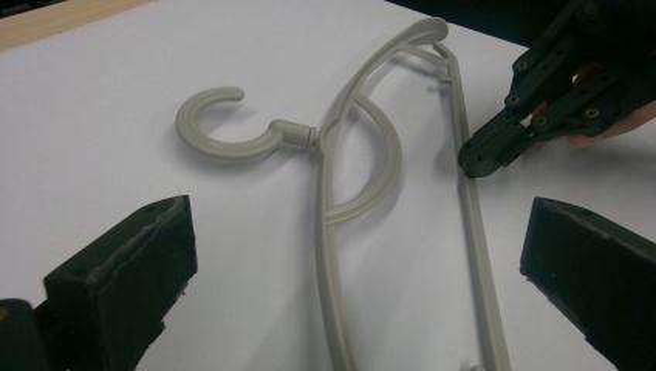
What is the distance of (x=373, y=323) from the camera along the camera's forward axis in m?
0.153

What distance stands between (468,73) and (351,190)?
8.01 inches

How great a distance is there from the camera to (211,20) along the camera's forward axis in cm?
32.1

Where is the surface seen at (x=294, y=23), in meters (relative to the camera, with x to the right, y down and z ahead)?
(-0.034, -0.165, 0.341)

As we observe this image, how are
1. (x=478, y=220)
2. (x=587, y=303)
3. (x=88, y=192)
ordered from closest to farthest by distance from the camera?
(x=587, y=303)
(x=88, y=192)
(x=478, y=220)

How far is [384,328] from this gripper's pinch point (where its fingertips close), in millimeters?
72

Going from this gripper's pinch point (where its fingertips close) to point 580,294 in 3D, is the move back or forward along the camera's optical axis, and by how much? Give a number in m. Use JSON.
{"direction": "back", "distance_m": 0.039}

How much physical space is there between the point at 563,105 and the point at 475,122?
8.8 cm

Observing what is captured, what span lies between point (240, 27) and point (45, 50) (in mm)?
155

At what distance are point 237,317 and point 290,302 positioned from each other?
0.024 meters

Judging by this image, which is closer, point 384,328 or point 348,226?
point 384,328

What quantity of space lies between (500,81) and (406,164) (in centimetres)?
17.1

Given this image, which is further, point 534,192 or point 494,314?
point 534,192

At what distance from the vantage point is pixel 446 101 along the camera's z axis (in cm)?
28.6

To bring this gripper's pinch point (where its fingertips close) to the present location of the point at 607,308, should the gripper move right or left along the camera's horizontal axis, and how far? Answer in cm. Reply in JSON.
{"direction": "right", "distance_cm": 4.9}

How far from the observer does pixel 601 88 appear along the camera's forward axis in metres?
0.172

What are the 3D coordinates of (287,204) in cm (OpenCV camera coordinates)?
(-2.3, 1.1, 19.0)

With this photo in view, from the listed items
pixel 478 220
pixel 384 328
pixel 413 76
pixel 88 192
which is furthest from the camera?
pixel 413 76

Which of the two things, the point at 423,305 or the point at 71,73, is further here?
the point at 71,73

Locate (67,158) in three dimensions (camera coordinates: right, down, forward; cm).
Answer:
(-14.9, -1.6, 19.0)

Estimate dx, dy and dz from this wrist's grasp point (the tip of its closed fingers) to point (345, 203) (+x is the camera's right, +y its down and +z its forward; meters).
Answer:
(0.001, 0.003, 0.084)

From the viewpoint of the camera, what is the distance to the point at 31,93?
0.221 meters

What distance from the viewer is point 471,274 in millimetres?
178

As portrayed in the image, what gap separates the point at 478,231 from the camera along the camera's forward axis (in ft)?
0.644

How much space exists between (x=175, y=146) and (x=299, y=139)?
7.7 cm

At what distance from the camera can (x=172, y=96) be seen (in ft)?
0.787

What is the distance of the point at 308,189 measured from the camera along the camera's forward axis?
20.0 cm
